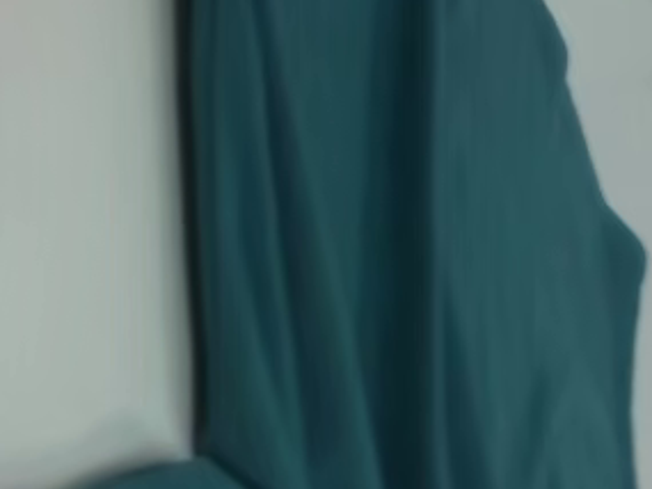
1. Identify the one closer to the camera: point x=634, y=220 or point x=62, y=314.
point x=62, y=314
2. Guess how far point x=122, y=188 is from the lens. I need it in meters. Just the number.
0.260
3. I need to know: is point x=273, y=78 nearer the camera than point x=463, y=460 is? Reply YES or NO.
YES
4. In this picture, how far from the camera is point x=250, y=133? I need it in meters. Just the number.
0.294
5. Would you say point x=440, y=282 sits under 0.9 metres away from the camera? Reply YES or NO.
YES
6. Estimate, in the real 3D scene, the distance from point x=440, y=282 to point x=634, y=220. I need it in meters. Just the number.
0.546
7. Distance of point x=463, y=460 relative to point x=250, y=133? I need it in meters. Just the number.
0.155
